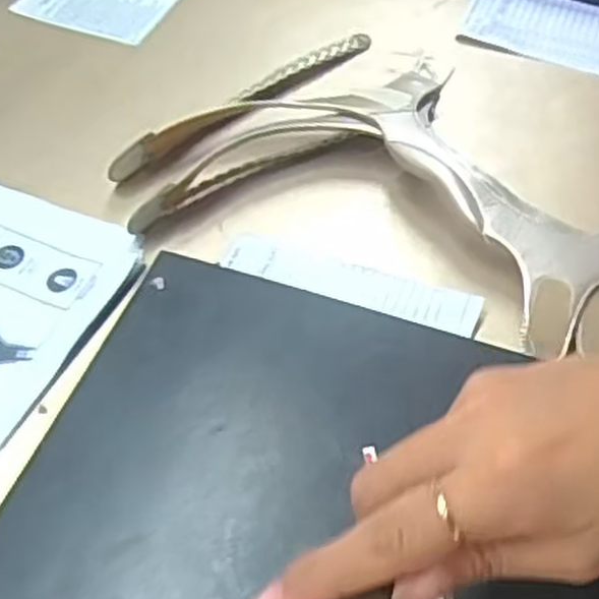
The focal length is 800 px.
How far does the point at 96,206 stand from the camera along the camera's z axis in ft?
1.635

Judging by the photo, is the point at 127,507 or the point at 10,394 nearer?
the point at 127,507

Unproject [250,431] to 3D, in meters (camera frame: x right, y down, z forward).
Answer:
(-0.020, 0.061, 0.374)

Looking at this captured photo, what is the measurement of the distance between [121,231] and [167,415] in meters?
0.133

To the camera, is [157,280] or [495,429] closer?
[495,429]

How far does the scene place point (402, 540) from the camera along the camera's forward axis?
0.706 ft

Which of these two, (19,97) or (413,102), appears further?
(19,97)

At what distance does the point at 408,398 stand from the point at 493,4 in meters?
0.340

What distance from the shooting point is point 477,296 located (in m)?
0.421

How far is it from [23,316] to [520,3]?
39.6 centimetres

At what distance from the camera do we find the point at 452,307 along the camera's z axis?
16.58 inches

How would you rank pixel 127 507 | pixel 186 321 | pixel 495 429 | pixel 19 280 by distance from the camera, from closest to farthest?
1. pixel 495 429
2. pixel 127 507
3. pixel 186 321
4. pixel 19 280

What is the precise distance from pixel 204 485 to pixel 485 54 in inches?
13.73

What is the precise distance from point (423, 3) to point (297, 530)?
1.331 feet

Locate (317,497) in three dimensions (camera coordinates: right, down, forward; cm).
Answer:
(1.0, 8.7, 34.9)

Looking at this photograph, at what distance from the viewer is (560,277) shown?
0.407m

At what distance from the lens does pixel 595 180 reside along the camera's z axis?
475 millimetres

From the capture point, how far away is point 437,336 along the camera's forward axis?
0.389m

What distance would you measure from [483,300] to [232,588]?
194 millimetres

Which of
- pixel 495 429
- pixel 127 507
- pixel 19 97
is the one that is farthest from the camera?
pixel 19 97

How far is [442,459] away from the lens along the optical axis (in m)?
0.234

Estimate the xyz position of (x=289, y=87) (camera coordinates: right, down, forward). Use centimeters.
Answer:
(-0.2, -13.5, 53.0)

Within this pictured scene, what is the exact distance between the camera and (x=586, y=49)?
0.538 meters
